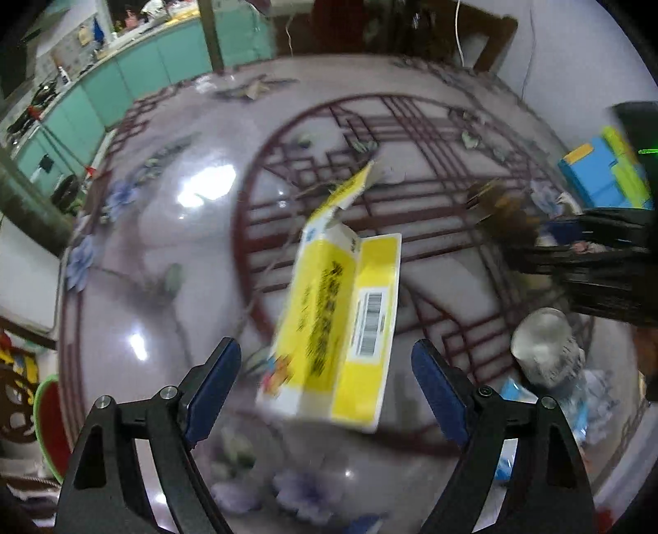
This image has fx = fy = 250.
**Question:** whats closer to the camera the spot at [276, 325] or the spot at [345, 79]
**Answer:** The spot at [276, 325].

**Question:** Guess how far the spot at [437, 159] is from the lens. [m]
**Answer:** About 0.235 m.

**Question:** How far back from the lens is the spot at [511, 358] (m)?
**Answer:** About 0.154 m.

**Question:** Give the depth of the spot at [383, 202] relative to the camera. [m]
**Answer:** About 0.207 m.

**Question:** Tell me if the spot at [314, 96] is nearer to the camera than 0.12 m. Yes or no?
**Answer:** No.

